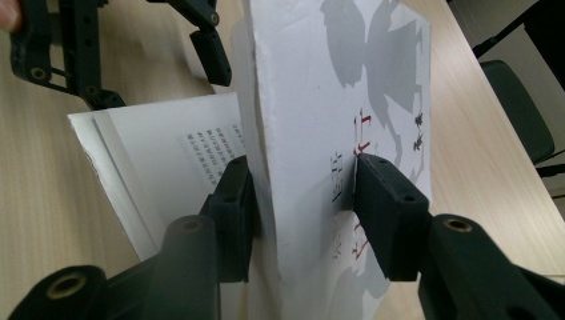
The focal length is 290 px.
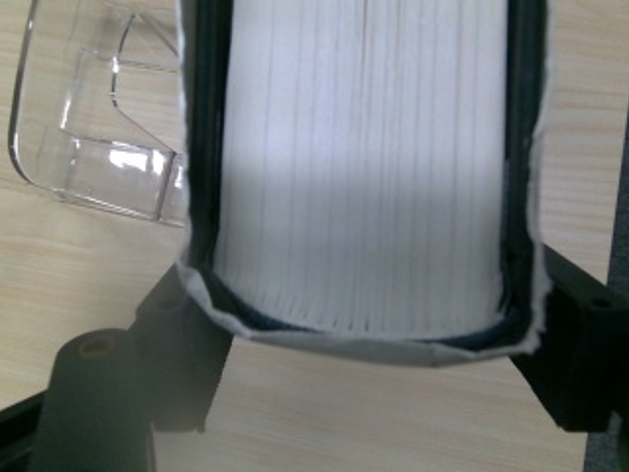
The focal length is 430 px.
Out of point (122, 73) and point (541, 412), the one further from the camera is point (122, 73).
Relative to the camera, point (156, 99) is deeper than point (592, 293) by 21.3 centimeters.
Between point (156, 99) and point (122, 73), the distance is 3.1 centimeters.
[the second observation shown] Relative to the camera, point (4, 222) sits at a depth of 29.2 centimeters.
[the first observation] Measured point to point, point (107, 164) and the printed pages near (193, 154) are 4.0 centimeters apart.
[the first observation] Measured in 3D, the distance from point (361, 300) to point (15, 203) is 19.2 centimeters.
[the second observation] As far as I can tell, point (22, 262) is 28.8 centimeters from the camera.
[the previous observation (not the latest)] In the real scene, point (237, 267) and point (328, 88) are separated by 5.8 centimeters, point to point.
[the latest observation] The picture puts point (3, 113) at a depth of 29.9 centimeters.
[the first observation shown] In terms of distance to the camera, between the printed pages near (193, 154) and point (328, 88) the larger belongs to the printed pages near (193, 154).
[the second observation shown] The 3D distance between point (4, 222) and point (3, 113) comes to 7.7 centimeters.
